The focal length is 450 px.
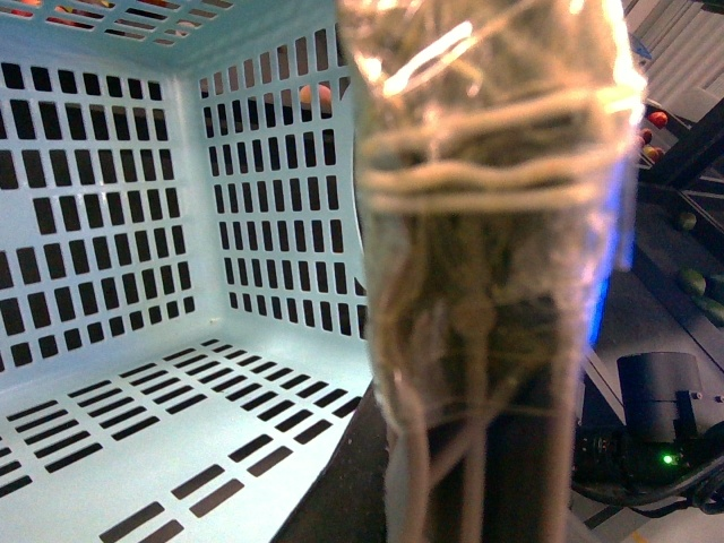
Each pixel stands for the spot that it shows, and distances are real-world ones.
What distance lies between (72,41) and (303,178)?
0.151 metres

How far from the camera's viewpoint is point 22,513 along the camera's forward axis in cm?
20.0

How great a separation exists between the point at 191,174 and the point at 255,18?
0.119 meters

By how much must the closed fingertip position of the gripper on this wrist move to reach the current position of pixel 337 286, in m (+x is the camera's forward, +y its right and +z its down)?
(0.195, -0.026, -0.012)

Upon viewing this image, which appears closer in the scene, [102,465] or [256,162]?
[102,465]

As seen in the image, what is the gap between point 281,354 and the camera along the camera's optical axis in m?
0.321

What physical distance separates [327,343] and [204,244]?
124 mm

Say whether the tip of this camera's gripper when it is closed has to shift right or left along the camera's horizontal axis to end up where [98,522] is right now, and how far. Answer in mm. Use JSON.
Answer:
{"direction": "left", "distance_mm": 125}

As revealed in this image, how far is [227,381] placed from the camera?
295 millimetres

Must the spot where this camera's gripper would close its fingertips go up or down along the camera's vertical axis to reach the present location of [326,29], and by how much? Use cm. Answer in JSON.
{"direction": "up", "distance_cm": 16.0}

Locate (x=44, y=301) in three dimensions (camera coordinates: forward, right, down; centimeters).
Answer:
(27.8, -19.7, 1.5)

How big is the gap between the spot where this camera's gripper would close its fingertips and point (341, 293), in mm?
196

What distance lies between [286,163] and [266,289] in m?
0.093

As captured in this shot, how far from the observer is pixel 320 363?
0.306 meters

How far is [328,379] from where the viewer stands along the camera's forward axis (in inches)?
11.53

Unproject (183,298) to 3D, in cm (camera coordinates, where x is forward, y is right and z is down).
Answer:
(34.1, -13.5, 1.6)

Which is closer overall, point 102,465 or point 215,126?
point 102,465

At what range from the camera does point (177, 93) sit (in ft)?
1.047

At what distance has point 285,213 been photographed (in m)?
0.308

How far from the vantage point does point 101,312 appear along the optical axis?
30.2cm

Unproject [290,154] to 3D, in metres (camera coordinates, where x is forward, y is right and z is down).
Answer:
(0.295, -0.047, -0.080)

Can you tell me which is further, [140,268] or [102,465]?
[140,268]

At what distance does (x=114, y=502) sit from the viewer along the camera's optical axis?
0.673 ft

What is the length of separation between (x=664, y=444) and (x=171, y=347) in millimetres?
381

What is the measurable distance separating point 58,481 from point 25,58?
0.230m
